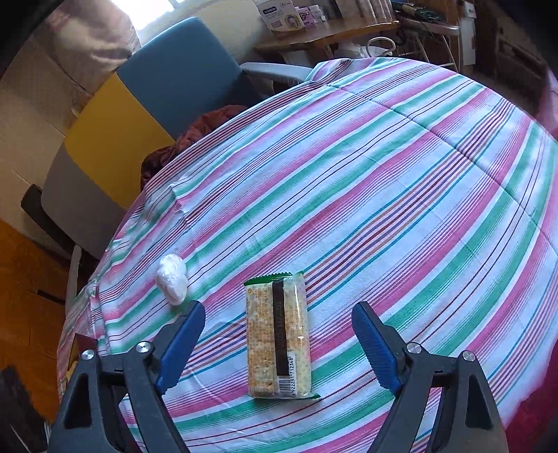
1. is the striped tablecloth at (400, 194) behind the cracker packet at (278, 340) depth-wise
Yep
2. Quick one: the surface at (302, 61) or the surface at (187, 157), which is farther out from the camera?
The surface at (302, 61)
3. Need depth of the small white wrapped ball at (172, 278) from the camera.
Approximately 210 millimeters
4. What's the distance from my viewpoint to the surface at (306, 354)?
Approximately 142 millimeters
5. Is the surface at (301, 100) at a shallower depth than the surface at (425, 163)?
Nope
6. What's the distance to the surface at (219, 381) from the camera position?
Approximately 171 millimeters
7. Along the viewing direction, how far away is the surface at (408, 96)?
Approximately 223 millimeters
